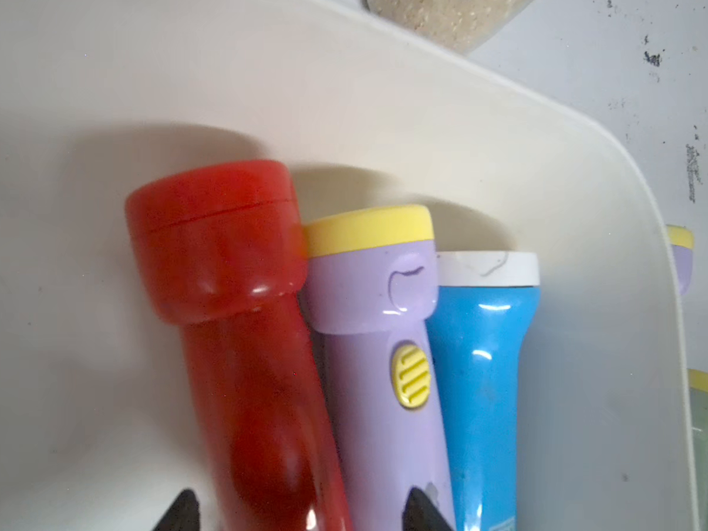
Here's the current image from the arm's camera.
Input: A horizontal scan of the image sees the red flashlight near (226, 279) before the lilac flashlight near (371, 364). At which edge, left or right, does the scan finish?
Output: right
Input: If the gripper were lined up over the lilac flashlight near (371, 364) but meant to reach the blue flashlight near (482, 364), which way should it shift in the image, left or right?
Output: right
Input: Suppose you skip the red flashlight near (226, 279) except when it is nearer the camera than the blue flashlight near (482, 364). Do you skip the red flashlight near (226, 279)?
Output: no
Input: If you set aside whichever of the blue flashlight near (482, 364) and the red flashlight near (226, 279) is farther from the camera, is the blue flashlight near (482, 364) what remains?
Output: no
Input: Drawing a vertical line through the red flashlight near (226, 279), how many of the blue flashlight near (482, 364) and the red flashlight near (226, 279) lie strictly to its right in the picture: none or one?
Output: one
